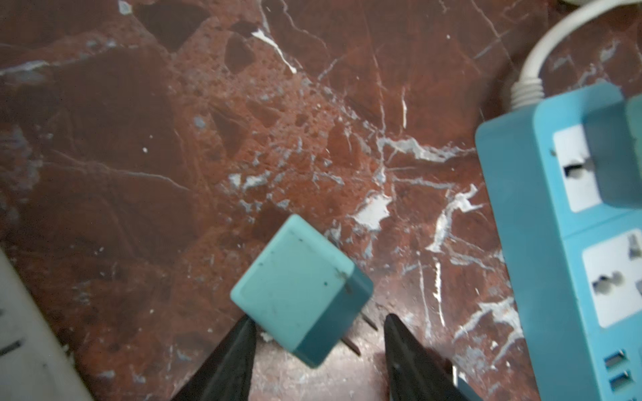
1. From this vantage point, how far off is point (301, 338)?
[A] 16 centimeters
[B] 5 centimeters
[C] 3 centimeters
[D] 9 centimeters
[D]
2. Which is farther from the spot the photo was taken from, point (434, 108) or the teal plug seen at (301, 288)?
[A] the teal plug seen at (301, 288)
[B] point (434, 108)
[B]
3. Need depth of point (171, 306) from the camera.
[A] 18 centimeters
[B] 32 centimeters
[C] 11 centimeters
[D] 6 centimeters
[C]
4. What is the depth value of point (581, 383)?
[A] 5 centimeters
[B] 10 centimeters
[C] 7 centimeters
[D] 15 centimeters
[B]
